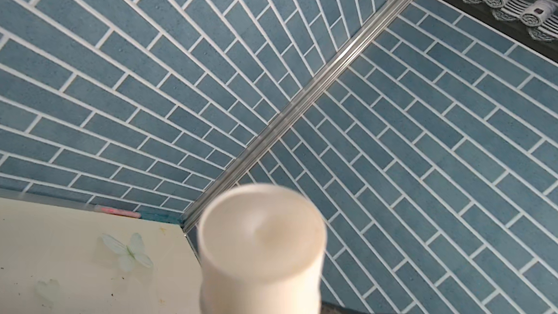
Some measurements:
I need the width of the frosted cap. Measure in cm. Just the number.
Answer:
2.4
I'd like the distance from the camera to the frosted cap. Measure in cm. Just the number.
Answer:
6.2
